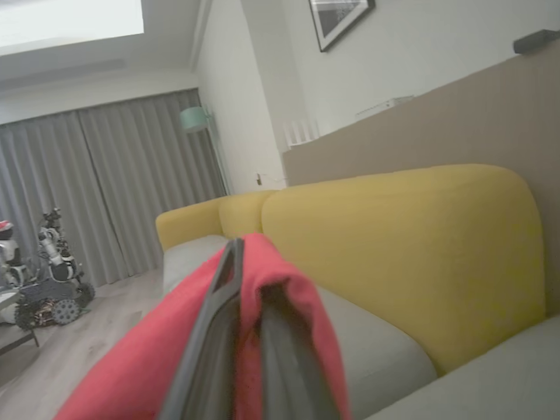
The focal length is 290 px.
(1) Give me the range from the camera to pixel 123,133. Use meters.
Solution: Approximately 3.28 metres.
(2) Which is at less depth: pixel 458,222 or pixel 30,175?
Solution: Pixel 458,222.
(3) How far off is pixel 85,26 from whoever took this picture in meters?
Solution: Approximately 2.31 metres.
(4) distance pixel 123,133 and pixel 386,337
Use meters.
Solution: Approximately 3.58 metres.
